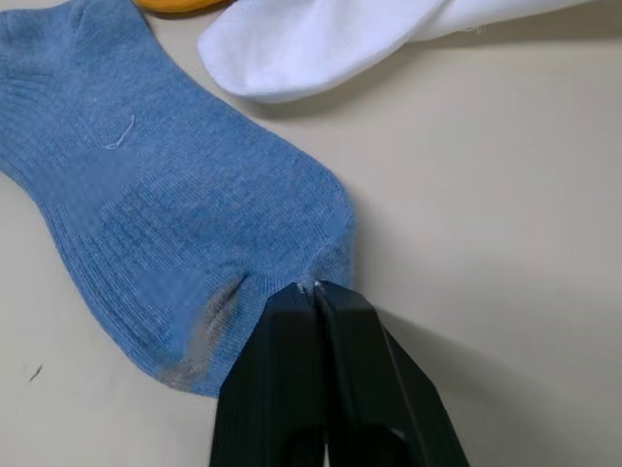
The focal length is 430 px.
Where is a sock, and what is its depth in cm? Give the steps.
Pixel: (279, 47)
Edge pixels: (199, 47), (398, 47)
Size in pixels = 398 - 199 = 199 px
Real size ~ 7.2 cm
Depth = focal length * real size / size in pixels = 430 * 7.2 / 199 = 15.6 cm
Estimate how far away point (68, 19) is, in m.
0.187
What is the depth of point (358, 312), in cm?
7.5
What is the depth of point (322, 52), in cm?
15.3
